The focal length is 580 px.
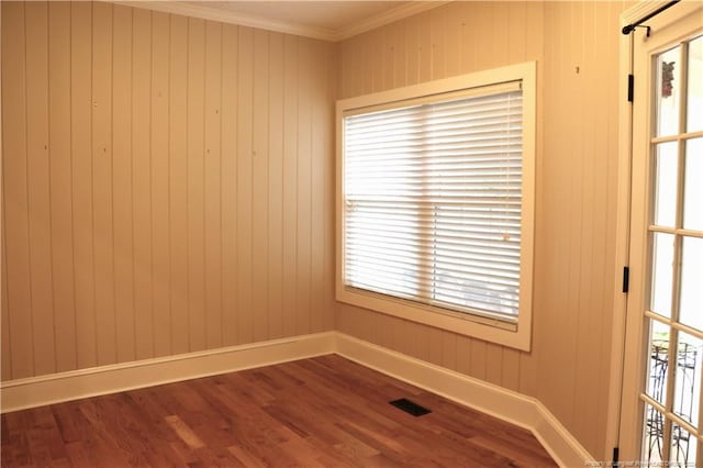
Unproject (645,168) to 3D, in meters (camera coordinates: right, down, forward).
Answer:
(1.16, -0.26, 2.31)

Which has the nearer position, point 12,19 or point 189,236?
point 12,19

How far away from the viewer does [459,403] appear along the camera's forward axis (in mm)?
3924

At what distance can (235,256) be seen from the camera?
4.65 m

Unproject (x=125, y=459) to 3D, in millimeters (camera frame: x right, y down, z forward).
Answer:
(-1197, 1197, 3094)

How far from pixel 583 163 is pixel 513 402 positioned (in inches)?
62.2

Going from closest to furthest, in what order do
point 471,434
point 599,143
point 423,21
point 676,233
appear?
point 676,233 < point 599,143 < point 471,434 < point 423,21

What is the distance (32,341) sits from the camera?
3850 millimetres

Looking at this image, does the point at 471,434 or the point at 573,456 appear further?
the point at 471,434

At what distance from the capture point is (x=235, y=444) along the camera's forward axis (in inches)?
130

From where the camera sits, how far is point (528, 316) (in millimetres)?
3482

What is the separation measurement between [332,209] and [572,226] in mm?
2516

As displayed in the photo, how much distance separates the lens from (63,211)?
3.92 m

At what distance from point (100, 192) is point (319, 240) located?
5.97ft

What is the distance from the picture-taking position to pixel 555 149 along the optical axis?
10.6 feet

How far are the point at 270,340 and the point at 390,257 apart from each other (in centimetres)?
122

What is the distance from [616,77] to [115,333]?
3.54 m

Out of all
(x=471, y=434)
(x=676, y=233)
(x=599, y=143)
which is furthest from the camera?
(x=471, y=434)

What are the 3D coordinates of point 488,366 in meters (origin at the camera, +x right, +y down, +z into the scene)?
(0.89, 0.86, 3.79)

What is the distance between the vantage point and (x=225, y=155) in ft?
15.0

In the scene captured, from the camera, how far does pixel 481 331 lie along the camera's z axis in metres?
3.80

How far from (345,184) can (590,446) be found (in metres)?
2.93
